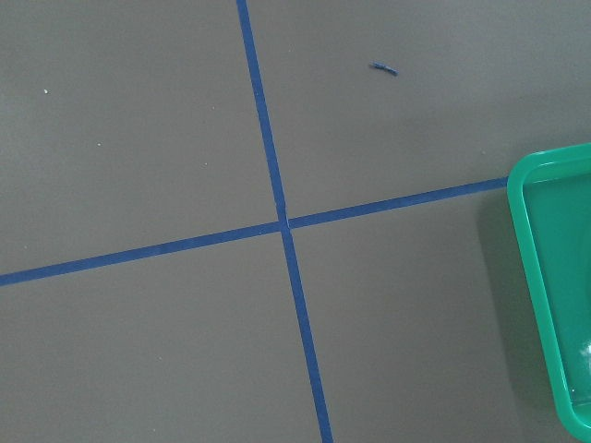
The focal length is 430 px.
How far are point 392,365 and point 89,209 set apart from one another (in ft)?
1.081

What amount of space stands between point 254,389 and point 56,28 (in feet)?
1.341

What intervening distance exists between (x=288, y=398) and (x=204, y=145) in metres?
0.257

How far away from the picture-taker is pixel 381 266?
0.418 meters

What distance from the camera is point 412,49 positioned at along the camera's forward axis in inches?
17.25

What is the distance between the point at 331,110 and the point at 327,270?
16.1 cm

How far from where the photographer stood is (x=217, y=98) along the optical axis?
1.406 feet

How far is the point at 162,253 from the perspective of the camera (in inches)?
16.28

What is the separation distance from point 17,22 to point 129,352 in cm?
35.0

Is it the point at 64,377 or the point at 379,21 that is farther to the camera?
the point at 379,21

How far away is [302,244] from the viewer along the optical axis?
41.8 cm

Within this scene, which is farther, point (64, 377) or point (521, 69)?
point (521, 69)

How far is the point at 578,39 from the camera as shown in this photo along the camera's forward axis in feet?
1.456

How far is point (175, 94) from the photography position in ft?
1.404

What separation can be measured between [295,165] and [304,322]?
15.3 cm

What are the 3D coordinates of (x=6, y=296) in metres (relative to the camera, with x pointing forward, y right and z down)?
(0.406, -0.274, 0.070)

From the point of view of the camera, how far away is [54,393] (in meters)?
0.399

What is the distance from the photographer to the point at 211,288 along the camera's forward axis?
41.2 cm

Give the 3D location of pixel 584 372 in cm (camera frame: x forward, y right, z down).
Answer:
(41.1, 27.8, 14.4)

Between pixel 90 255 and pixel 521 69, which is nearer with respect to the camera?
pixel 90 255

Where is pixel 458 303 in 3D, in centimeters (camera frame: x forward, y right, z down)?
(41.6, 15.8, 7.8)
